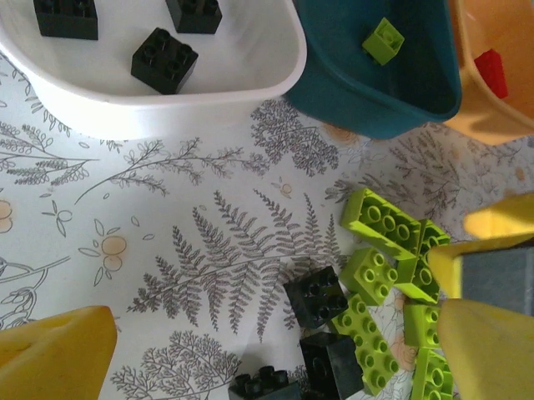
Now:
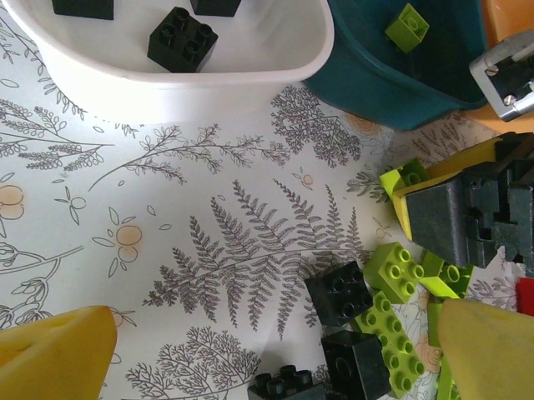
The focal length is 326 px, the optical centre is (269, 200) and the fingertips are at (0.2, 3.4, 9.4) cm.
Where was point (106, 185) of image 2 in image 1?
[91, 198]
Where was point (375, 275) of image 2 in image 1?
[351, 278]
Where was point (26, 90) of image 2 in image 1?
[14, 109]
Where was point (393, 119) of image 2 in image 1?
[369, 129]
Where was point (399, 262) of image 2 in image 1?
[373, 265]
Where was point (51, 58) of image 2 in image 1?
[39, 86]
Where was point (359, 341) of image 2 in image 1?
[334, 341]
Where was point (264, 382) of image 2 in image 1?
[243, 382]
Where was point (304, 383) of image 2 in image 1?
[281, 382]
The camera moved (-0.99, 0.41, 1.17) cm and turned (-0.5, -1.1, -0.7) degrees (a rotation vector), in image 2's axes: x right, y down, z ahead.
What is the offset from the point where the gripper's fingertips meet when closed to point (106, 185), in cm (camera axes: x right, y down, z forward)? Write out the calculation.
Same point in image 1: (91, 198)
Lens distortion: small
Without the rotation = (91, 198) rotated by (0.5, 1.1, 0.7) degrees = (99, 193)
Shift in y = 193 - 185 = 8 px, too small to triangulate
Depth by eye ≈ 17.7 cm
Right of the camera ≈ -9.0 cm
Down from the camera ≈ -0.8 cm
From the fingertips = (right, down, depth) - fingertips = (-9.0, -0.8, 17.7) - (0.2, 3.4, 9.4) = (-9.2, -4.2, 8.3) cm
Is that point where the fingertips would close? no
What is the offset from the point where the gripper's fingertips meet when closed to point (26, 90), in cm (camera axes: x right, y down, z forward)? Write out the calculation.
Same point in image 1: (14, 109)
Lens distortion: small
Without the rotation = (14, 109) rotated by (0.5, 1.1, 0.7) degrees = (24, 104)
Shift in y = 104 - 90 = 14 px
Pixels from centre = 104 - 200 = -96 px
Depth = (focal length × move down - pixels from centre × move ahead) / shift = (326 × 0.41 - (-96) × 1.17) / 14 = (133.66 - (-112.32)) / 14 = 245.98 / 14 = 17.6 cm
Right of the camera ≈ -13.3 cm
Down from the camera ≈ -6.0 cm
From the fingertips = (right, down, depth) - fingertips = (-13.3, -6.0, 17.6) - (0.2, 3.4, 9.4) = (-13.5, -9.4, 8.2) cm
Is that point where the fingertips would close? no
